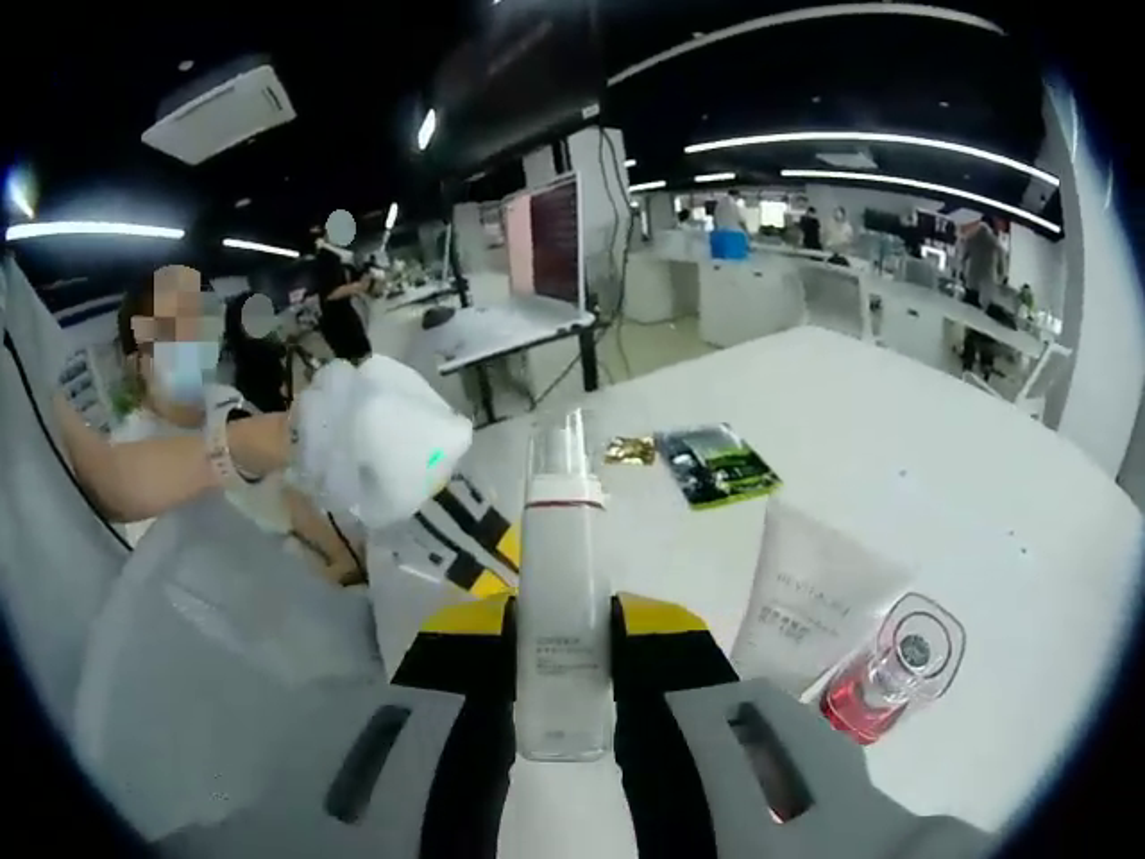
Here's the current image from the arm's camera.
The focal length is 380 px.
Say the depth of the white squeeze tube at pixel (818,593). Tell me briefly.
The distance from the camera to the white squeeze tube at pixel (818,593) is 10.1 centimeters.
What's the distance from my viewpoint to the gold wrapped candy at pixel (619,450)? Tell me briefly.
The gold wrapped candy at pixel (619,450) has a depth from the camera of 49.1 centimeters.
